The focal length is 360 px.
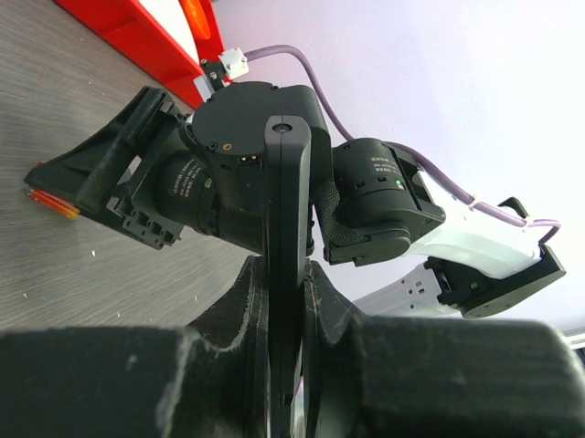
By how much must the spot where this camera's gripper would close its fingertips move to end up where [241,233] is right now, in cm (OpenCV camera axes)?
(-3.1, -1.0, 8.9)

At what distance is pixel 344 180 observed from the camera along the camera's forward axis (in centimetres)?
24.3

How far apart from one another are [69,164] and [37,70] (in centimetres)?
13.6

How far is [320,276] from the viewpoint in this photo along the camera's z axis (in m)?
0.117

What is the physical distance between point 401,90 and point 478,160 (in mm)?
234

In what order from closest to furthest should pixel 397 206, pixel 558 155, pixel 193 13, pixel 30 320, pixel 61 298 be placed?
1. pixel 397 206
2. pixel 30 320
3. pixel 61 298
4. pixel 193 13
5. pixel 558 155

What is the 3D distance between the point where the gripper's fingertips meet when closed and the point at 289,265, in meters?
0.040

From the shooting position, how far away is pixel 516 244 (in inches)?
12.84

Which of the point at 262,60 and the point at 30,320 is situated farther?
the point at 262,60

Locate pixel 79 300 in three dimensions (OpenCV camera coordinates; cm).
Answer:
(-17.7, 6.6, 29.3)

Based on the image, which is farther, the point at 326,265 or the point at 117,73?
the point at 326,265

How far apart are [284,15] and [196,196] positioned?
749 mm

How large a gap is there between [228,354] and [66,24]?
47.8 centimetres

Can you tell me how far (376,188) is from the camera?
231 millimetres

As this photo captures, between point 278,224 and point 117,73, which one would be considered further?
point 117,73

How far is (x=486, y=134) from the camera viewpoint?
2.614 ft

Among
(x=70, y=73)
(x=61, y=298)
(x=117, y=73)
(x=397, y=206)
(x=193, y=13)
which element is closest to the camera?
(x=397, y=206)

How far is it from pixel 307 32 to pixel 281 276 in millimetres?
849

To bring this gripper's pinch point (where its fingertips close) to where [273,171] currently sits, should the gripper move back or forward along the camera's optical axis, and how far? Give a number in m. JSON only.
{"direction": "back", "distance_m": 0.053}

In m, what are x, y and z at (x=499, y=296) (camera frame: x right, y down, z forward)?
(0.217, 0.079, 0.374)

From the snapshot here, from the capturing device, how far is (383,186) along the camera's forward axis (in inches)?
9.17

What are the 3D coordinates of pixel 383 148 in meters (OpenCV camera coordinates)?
(0.065, -0.052, 0.258)

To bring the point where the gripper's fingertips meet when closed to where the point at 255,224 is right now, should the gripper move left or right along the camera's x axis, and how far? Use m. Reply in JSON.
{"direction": "left", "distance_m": 0.021}

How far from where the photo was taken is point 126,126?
9.75 inches

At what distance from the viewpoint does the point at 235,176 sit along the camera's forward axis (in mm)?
182

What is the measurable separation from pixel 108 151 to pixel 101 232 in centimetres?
13.3

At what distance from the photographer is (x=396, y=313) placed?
1.494 ft
